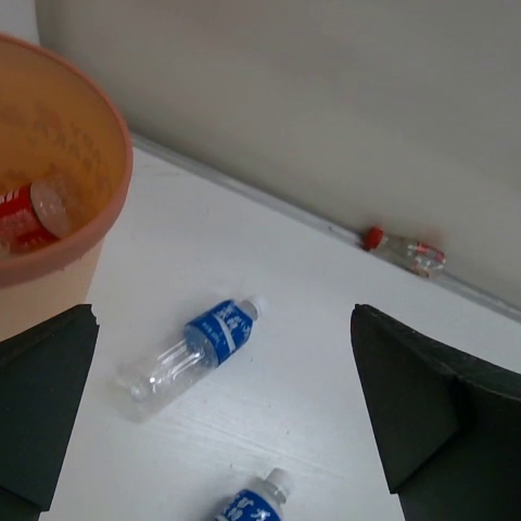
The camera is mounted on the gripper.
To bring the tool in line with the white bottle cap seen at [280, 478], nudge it right.
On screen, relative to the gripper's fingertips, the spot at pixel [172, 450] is lower.
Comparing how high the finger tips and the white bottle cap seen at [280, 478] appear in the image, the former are higher.
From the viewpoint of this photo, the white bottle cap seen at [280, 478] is 468 mm away.
